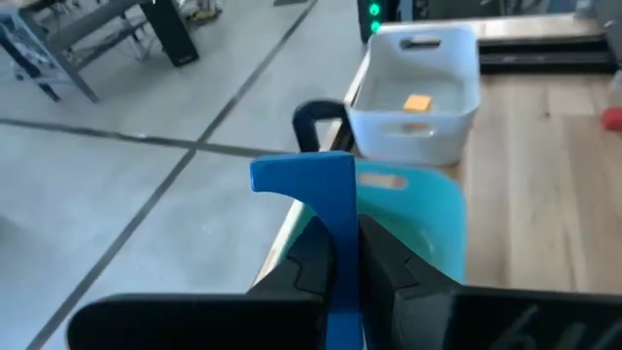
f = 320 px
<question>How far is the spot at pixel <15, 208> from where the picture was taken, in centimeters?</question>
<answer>Around 189.5 centimeters</answer>
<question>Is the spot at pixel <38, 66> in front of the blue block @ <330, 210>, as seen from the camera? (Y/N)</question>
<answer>N</answer>
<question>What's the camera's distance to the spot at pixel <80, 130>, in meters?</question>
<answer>Around 2.419 meters</answer>
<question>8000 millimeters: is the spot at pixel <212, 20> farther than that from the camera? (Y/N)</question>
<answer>N</answer>
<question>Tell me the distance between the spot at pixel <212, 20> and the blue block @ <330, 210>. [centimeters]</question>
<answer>Around 394.3 centimeters</answer>
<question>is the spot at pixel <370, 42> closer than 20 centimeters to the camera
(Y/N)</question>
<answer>N</answer>
